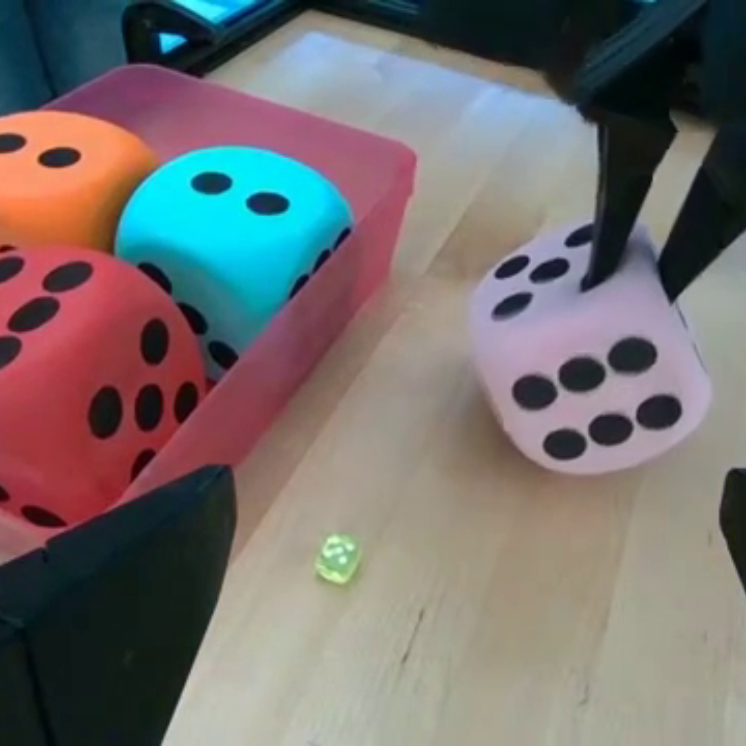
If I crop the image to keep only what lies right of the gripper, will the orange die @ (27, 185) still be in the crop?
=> no
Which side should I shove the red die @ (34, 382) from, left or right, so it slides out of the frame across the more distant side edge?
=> left
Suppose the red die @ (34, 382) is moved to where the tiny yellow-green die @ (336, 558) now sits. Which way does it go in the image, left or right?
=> right
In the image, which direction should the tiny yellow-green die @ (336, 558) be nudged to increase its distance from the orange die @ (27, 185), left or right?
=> right
